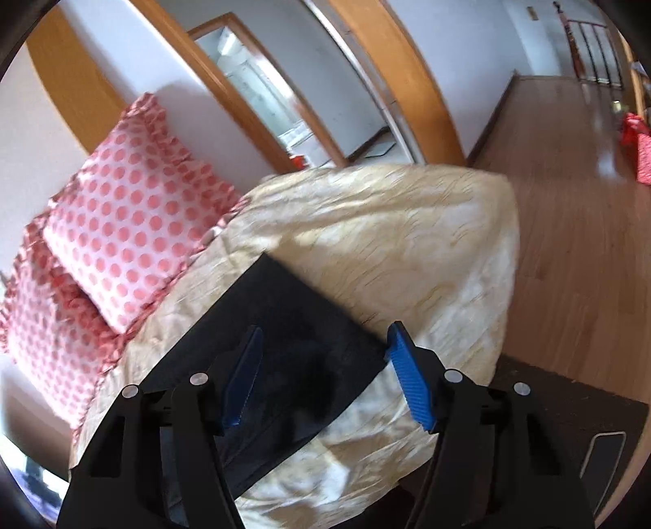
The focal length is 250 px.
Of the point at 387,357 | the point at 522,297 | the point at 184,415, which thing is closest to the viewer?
the point at 184,415

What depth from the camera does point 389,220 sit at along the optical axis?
7.26 inches

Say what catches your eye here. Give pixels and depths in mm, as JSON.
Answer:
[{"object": "bed", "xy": [407, 243], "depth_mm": 160}]

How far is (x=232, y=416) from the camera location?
68mm

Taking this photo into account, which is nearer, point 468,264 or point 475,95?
point 468,264

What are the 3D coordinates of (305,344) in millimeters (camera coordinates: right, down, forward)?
(-11, 46, 142)

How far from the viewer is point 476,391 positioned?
0.212 ft

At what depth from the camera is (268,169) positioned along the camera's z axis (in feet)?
2.211

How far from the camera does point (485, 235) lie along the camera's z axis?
133 mm

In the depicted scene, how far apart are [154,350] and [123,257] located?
0.217 m

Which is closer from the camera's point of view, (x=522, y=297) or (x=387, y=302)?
(x=387, y=302)

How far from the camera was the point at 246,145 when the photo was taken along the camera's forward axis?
62.0 cm

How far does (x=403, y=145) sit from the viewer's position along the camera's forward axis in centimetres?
139.2

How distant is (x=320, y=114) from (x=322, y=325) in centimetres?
253.9

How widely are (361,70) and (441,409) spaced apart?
4.961 ft

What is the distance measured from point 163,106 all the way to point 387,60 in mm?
1157

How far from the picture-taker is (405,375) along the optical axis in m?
0.091

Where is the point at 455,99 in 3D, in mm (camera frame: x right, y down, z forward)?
(786, -996, 1118)
